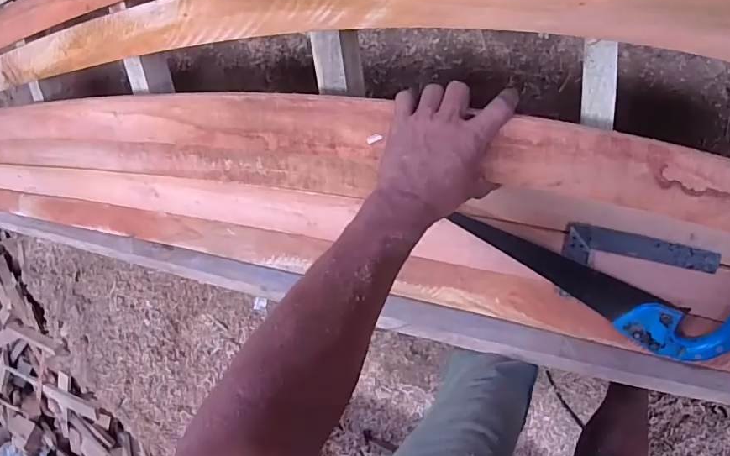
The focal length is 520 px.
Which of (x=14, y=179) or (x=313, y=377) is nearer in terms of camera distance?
(x=313, y=377)

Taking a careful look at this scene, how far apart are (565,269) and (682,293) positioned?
15.1 centimetres

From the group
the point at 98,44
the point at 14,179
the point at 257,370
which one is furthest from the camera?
the point at 14,179

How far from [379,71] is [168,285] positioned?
0.83 metres

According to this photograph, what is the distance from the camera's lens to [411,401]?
1231mm

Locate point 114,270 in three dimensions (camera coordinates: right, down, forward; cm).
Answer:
(-73.4, 11.7, 138.6)

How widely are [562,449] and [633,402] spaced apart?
0.46 m

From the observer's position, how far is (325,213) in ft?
2.23

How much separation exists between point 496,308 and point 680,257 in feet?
0.82

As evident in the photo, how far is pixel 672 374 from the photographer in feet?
1.85

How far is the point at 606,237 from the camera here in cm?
53.2

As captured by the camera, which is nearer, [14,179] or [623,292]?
[623,292]

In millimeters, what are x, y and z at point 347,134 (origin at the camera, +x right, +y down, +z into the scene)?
(-18, -103, 560)

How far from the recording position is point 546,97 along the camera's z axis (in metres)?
0.82

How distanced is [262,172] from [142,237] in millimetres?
330

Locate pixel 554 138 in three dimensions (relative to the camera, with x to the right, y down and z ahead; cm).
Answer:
(18.4, -8.7, 46.9)

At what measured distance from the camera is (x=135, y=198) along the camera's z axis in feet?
2.70

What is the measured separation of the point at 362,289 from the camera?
0.38 m

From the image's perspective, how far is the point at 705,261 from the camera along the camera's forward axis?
487mm

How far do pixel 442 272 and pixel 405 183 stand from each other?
23.5 cm

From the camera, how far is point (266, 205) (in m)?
0.71

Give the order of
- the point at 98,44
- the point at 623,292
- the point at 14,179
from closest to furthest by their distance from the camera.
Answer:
the point at 623,292
the point at 98,44
the point at 14,179

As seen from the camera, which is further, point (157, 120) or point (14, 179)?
point (14, 179)
